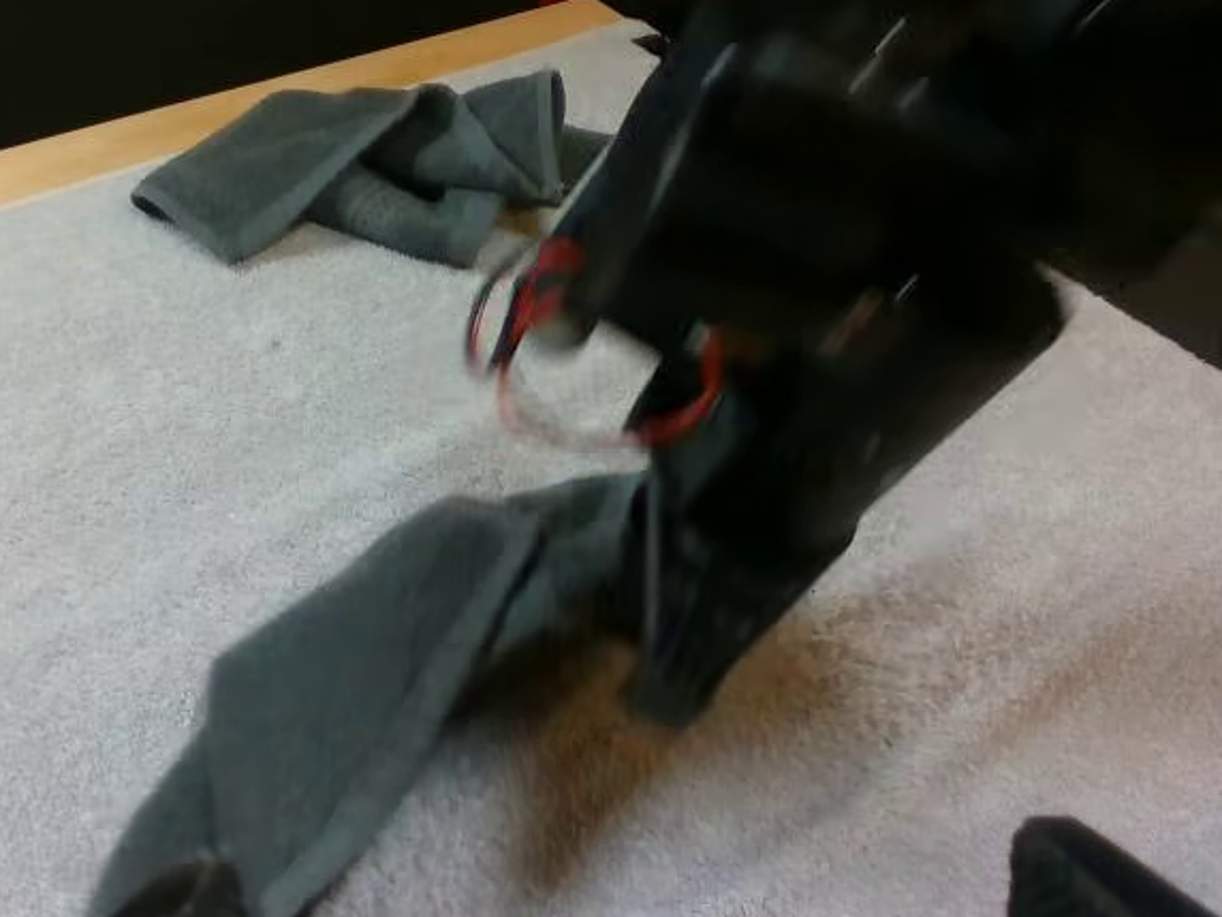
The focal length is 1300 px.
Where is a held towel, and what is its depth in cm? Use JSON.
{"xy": [368, 687], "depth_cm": 44.6}
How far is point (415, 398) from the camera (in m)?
0.567
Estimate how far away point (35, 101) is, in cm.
77.5
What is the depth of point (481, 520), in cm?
48.4
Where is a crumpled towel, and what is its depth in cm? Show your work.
Position in the image: (368, 159)
Endpoints: (131, 199), (561, 164)
Size in the image = sqrt((561 - 131)**2 + (199 - 164)**2) = 431 px
Physical size ~ 21.1 cm
Depth = focal length * physical size / size in the image = 1300 * 21.1 / 431 = 63.6 cm
